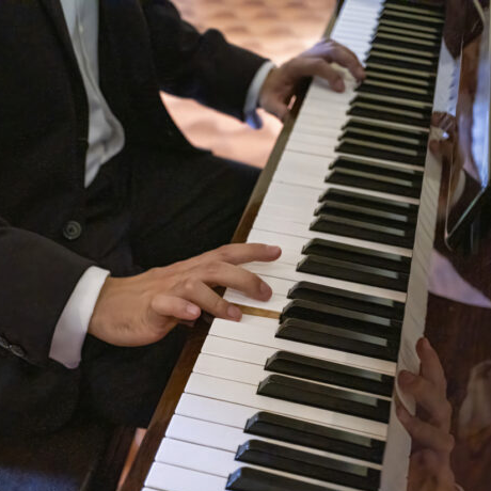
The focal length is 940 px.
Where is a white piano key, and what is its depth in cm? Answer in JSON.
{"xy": [234, 439], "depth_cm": 61.0}
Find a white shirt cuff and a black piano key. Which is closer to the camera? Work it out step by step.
White shirt cuff: at (77, 318), depth ≈ 71.1 cm
Black piano key: at (309, 464), depth ≈ 59.6 cm
Compare the depths: 59.6 < 71.1
Answer: black piano key
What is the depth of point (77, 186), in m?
0.860
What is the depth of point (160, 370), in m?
0.811
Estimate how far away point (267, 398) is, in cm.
63.2
